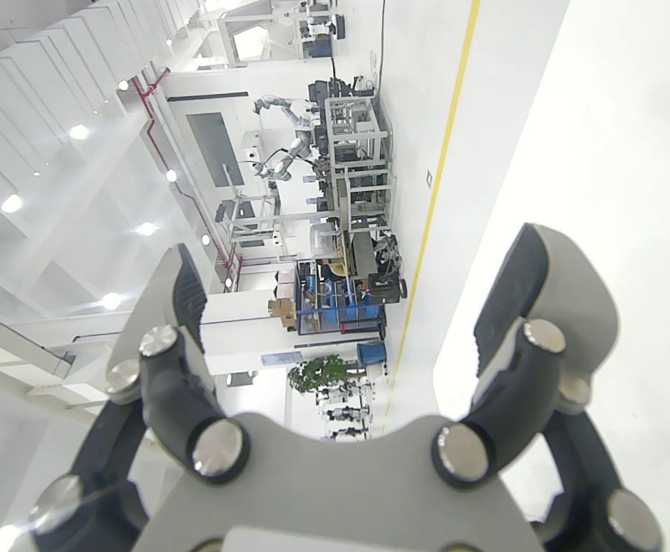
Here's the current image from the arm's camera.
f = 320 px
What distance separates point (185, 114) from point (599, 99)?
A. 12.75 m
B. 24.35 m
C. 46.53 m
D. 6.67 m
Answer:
D
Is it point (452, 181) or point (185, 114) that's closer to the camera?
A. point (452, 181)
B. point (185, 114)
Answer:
A
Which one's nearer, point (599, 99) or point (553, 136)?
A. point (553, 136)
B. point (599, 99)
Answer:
B
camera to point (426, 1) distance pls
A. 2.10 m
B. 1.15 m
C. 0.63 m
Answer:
A
